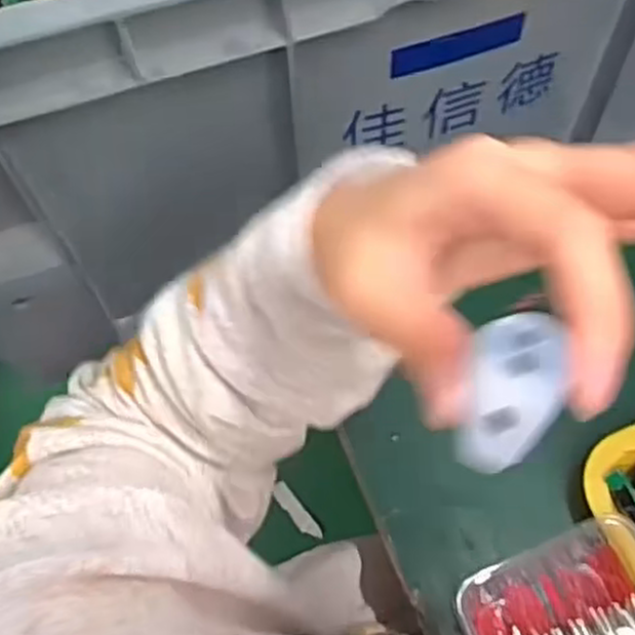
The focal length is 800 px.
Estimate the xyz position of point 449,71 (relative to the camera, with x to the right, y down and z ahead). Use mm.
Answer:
(71, -130, 423)

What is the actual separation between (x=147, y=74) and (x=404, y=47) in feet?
0.422

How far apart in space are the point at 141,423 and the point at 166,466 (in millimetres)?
22

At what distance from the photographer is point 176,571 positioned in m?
0.270

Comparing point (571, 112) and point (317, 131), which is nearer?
point (317, 131)

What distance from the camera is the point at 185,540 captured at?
290 mm

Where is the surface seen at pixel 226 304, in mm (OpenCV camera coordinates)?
(-33, -5, 303)

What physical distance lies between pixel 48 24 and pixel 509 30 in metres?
0.226

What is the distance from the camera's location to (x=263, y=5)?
0.345 meters

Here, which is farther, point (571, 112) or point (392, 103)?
point (571, 112)

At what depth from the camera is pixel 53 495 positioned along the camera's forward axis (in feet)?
0.924

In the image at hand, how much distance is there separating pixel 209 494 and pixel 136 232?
0.168m

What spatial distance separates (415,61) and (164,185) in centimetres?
14.5

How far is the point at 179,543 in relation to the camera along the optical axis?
28.8 centimetres

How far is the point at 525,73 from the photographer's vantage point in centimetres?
44.6

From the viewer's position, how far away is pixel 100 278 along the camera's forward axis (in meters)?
0.464

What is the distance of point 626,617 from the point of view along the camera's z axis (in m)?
0.426

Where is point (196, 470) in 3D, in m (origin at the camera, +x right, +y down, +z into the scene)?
(-0.051, 0.066, 0.346)

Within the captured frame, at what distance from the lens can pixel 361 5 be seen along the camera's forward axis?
13.64 inches

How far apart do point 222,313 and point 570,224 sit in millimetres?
159
